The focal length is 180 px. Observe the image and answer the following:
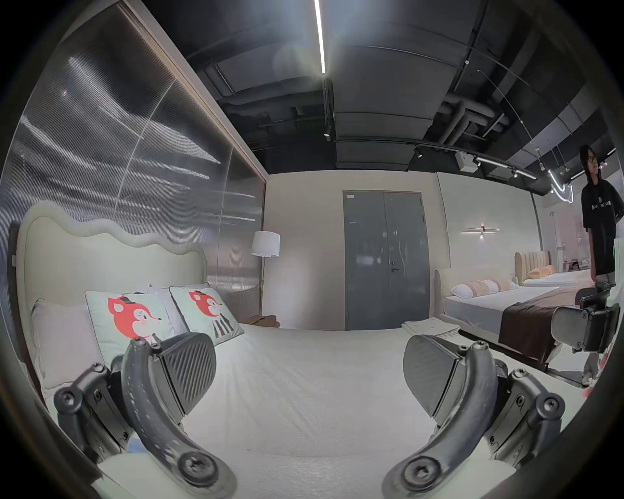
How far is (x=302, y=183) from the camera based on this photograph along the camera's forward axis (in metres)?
3.16

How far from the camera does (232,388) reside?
0.49 m

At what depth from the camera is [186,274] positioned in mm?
1236

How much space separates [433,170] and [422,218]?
3.611ft

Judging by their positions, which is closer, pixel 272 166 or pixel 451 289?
pixel 451 289

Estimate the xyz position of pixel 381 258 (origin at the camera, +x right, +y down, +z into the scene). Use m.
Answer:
(1.096, 0.146, 2.810)

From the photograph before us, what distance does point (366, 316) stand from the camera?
270.6 centimetres

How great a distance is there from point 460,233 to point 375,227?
5.465 ft

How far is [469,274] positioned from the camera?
2.33 meters

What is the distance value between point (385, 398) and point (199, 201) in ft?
6.34

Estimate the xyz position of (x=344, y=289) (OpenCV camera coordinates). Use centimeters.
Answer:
(49.0, 63.5, 280.6)

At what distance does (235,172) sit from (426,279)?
3319mm

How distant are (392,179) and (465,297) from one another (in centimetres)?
230.3

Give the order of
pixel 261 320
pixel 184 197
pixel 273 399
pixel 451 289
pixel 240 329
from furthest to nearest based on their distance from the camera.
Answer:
1. pixel 451 289
2. pixel 261 320
3. pixel 184 197
4. pixel 240 329
5. pixel 273 399

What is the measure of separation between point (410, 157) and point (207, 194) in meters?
3.03

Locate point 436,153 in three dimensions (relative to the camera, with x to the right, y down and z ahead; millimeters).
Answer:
(2585, -1986, 2935)

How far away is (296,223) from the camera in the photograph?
3.05m

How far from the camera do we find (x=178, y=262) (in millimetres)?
1162

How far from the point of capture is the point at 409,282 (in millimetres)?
2695

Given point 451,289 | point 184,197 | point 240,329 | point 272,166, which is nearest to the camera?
point 240,329

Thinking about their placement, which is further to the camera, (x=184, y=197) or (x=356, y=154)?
(x=356, y=154)

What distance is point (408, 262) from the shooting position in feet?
9.00

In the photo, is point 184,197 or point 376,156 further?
point 376,156
